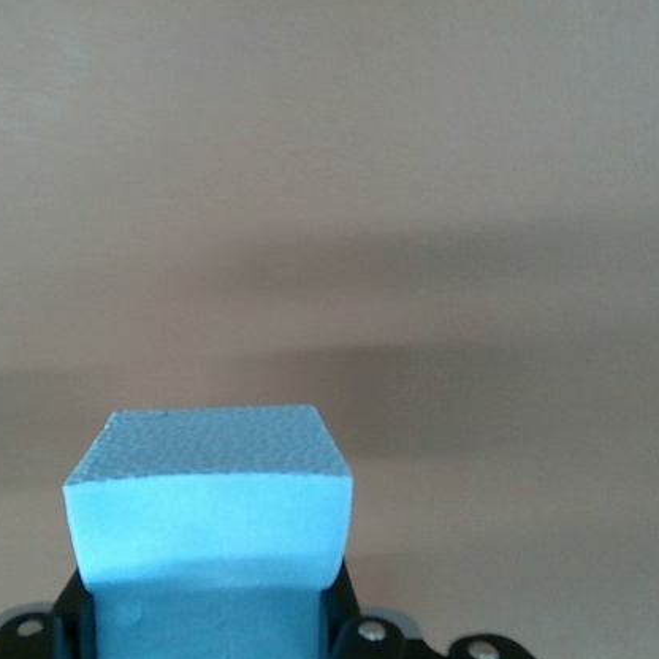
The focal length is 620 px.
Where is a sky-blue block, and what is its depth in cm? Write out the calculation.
Pixel: (209, 514)
Endpoints: (79, 567), (338, 567)
Size in the image = 338 - 79 = 259 px
Actual size ≈ 5.6 cm
Depth = focal length * actual size / size in the image = 620 * 5.6 / 259 = 13.4 cm
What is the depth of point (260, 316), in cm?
31.8
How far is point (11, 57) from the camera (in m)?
0.27
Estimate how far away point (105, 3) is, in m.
0.27
